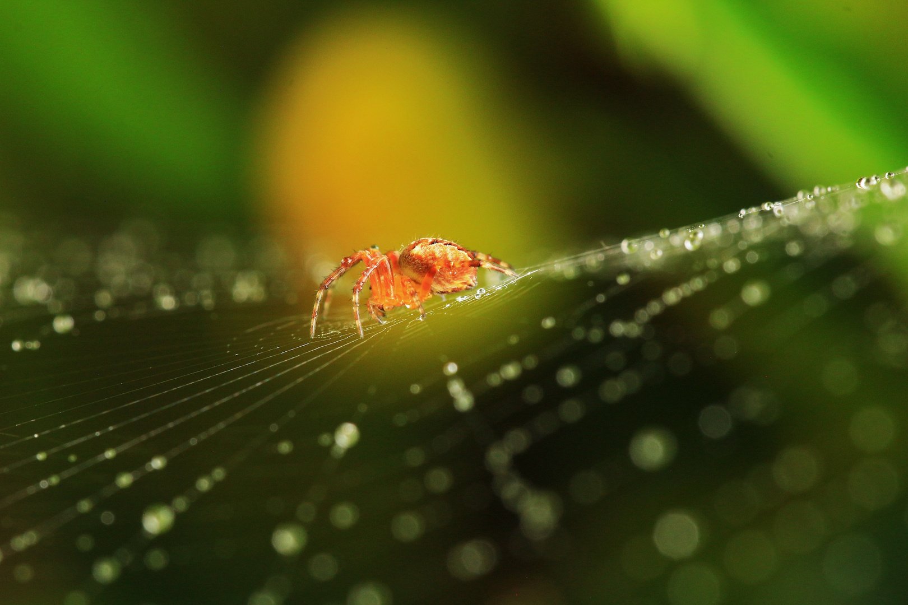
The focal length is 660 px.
Q: Please tell me the depth of the spider near (410,276) as seen from the camera.
A) 17.2 cm
B) 8.4 cm
C) 2.0 cm
D) 4.1 cm
A: D
Q: How far from the camera would you say the spot at pixel (791,37) is?
A) 1.6 cm
B) 3.2 cm
C) 0.8 cm
D) 0.4 cm
A: B
Q: Compute the depth of the spot at pixel (374,173) in camera coordinates.
A) 4.4 cm
B) 8.0 cm
A: A
Q: Give the 3D distance separating the spot at pixel (374,173) and the spider near (410,276). Use centimetres.
A: 0.8 cm
Q: How much distance lies between the spot at pixel (690,38) and the spot at pixel (791,37), point to point? Use centimetres.
A: 0.5 cm
Q: From the camera, how far is the spot at pixel (690,38)?
A) 3.4 cm
B) 6.3 cm
A: A
Q: How far is the spot at pixel (281,85) from me, looking through this camera?
A) 4.1 cm
B) 2.1 cm
A: A
